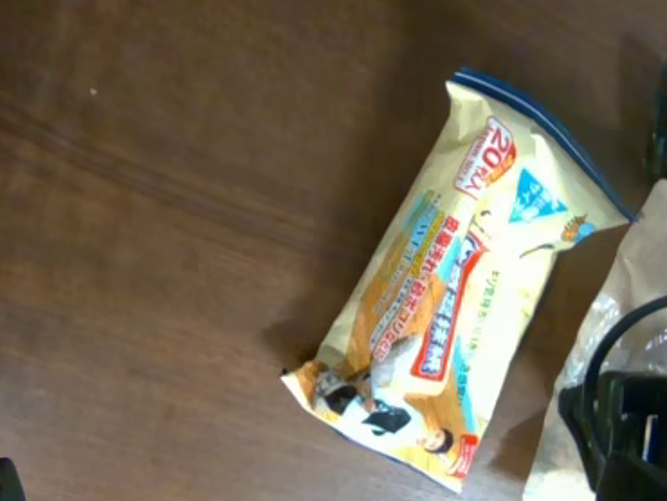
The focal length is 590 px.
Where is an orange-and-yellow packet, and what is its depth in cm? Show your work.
Location: (512, 197)
Edges: (368, 446), (554, 121)
Apparent size = sqrt((554 - 368)^2 + (446 - 121)^2) = 374 px
Physical size ≈ 19.5 cm
Depth = focal length * physical size / apparent size = 590 * 19.5 / 374 = 30.8 cm
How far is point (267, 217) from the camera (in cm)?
32.9
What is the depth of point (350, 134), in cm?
32.9
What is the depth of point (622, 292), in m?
0.338
